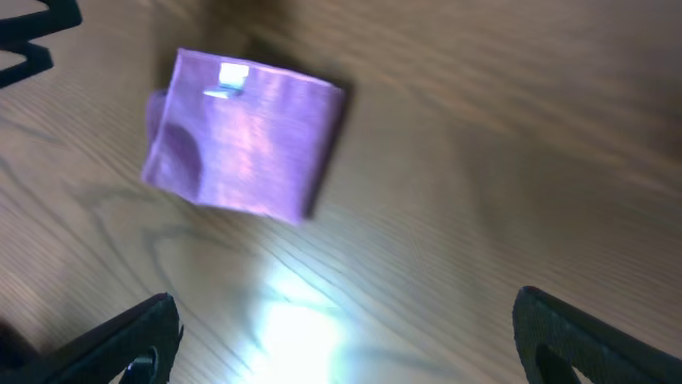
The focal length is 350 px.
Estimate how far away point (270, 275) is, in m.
0.299
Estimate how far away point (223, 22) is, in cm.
35.6
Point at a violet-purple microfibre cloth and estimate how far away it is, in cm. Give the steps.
Position in the image: (238, 148)
Opposite edges: (147, 114), (324, 157)
Size in pixels = sqrt((324 - 147)^2 + (157 - 114)^2) = 182 px
Real size ≈ 15.4 cm
Depth = focal length * real size / size in pixels = 350 * 15.4 / 182 = 29.6 cm
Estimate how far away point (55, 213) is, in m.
0.369
